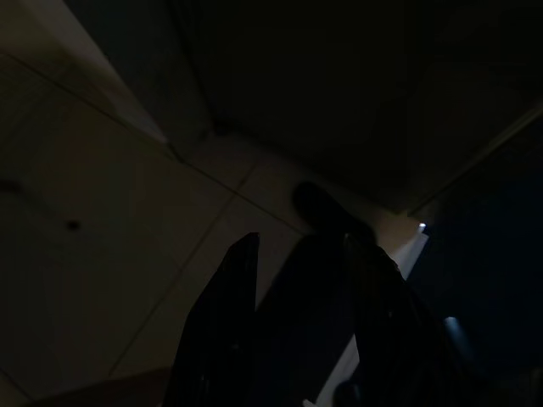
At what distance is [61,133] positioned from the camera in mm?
889

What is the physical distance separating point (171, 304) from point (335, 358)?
0.35 meters

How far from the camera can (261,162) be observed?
2.609ft

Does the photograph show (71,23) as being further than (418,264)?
No

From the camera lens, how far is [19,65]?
96.1 centimetres

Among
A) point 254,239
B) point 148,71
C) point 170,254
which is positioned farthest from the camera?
point 170,254

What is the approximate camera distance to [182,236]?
764 mm

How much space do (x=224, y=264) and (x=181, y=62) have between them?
64.4cm

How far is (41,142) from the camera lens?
88.9 centimetres

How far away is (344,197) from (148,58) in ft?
1.50

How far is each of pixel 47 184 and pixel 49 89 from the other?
270mm

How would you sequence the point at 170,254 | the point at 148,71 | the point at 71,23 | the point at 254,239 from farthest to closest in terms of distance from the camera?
the point at 170,254, the point at 148,71, the point at 71,23, the point at 254,239

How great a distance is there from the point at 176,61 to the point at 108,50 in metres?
0.14

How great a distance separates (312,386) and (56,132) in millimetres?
855

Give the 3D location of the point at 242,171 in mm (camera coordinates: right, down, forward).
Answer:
(-74, -68, 794)

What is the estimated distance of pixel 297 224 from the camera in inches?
29.15

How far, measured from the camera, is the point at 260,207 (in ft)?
2.50

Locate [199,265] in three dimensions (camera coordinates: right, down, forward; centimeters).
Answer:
(-15.9, 13.7, 73.9)

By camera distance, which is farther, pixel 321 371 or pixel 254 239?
pixel 321 371

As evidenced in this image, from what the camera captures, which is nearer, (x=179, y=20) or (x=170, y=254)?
(x=179, y=20)

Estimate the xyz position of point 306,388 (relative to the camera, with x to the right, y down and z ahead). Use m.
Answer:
(0.059, 0.347, 0.640)

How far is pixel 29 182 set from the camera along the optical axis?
86.6 centimetres

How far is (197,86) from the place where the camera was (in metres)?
0.72
